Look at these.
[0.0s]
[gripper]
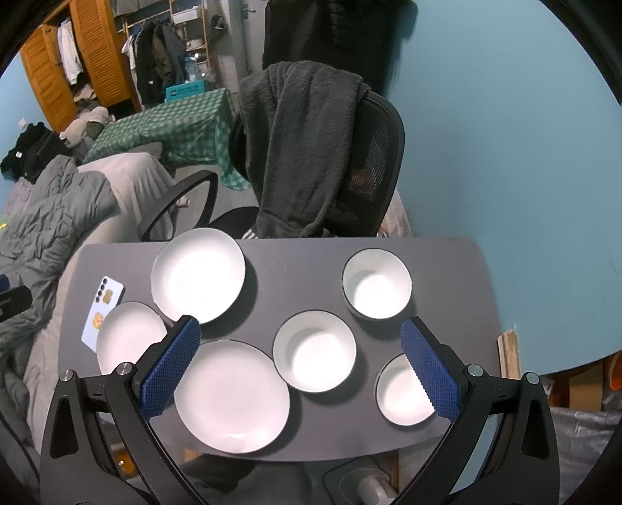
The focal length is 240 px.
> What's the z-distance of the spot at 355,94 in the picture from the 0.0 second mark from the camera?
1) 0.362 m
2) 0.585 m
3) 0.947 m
1) 0.362 m
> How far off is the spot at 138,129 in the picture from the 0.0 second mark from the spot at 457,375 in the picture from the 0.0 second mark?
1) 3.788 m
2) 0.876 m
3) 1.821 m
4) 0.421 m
3) 1.821 m
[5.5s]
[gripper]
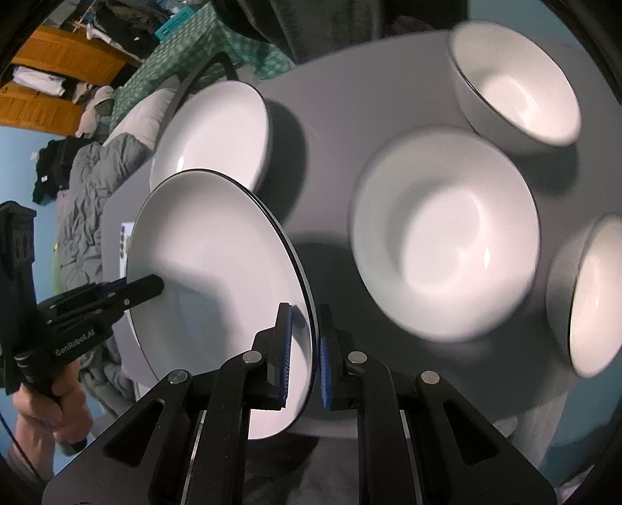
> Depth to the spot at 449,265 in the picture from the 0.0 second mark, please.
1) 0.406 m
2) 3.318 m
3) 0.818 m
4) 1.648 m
1) 0.406 m
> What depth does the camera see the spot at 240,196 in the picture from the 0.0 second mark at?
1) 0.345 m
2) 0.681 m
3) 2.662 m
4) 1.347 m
4) 1.347 m
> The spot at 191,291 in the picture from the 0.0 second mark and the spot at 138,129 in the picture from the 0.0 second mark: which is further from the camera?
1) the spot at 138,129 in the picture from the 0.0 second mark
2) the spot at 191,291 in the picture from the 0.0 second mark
1) the spot at 138,129 in the picture from the 0.0 second mark
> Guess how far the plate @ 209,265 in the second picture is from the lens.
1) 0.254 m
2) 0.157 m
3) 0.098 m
2) 0.157 m
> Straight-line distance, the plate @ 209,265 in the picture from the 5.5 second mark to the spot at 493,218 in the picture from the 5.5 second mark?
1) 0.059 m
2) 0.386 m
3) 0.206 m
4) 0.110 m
3) 0.206 m
